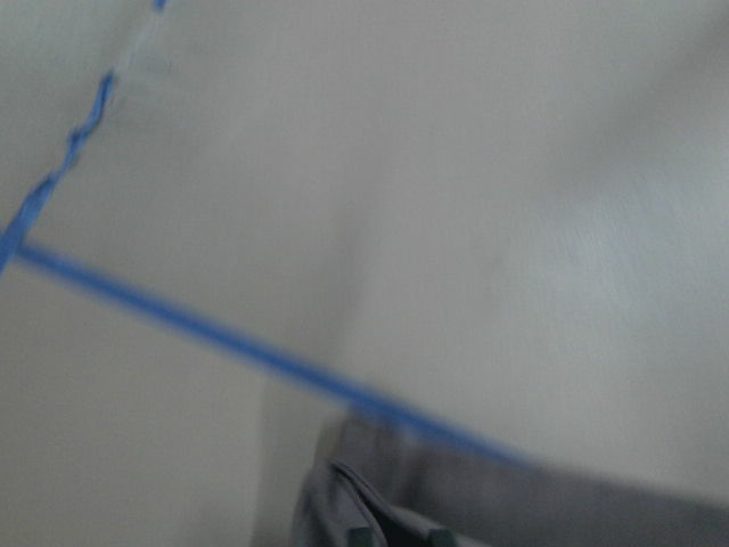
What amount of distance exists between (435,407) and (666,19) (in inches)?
10.86

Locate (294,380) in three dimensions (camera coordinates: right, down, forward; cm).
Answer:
(-3.2, 4.7, 23.9)

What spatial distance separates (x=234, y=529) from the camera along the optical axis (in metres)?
0.22

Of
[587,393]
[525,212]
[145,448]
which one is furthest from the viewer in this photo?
[525,212]

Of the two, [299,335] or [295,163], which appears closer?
[299,335]

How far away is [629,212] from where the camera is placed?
0.28 metres

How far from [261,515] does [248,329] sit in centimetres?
7.9

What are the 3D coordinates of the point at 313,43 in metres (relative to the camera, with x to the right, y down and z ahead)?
(-0.028, -0.128, 0.290)

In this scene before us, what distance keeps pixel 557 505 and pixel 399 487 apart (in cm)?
6.9

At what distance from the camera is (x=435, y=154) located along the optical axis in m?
0.28

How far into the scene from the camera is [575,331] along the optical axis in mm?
259

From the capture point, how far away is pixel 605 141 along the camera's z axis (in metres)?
0.29

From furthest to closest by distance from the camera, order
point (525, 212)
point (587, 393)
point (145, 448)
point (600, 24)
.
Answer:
point (600, 24)
point (525, 212)
point (587, 393)
point (145, 448)

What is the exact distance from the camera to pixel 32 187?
0.25m

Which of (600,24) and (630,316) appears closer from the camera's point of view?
(630,316)

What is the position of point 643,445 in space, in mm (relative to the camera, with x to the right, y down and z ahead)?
(129, 78, 246)

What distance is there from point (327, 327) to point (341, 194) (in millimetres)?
68

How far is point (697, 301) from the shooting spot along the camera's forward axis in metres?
0.27

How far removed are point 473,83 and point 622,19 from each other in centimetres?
10.9

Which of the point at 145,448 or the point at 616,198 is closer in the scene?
the point at 145,448

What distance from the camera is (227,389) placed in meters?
0.23

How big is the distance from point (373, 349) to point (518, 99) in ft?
0.53

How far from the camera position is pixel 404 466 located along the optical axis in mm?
225
